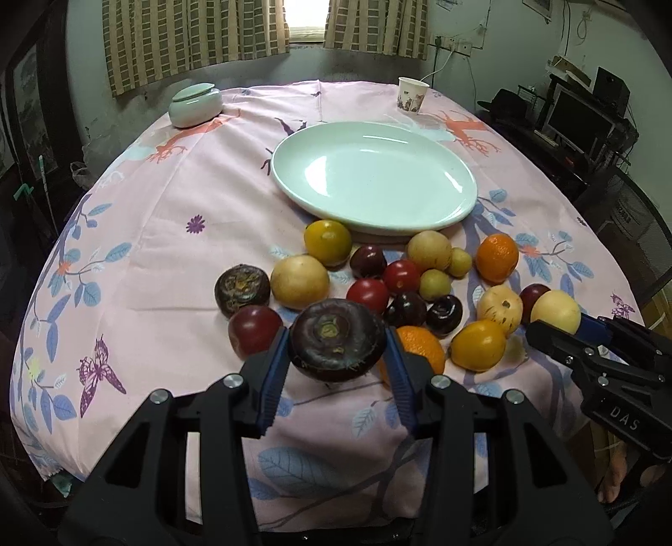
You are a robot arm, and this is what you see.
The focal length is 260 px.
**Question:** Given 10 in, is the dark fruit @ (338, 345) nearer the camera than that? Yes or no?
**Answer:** Yes

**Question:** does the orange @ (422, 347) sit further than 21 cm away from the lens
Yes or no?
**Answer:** No

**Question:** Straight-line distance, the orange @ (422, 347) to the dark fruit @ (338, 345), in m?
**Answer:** I get 0.066 m.

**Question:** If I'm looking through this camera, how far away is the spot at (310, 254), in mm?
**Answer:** Roughly 215 mm from the viewpoint.

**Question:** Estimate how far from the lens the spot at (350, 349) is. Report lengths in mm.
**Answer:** Approximately 104 mm.

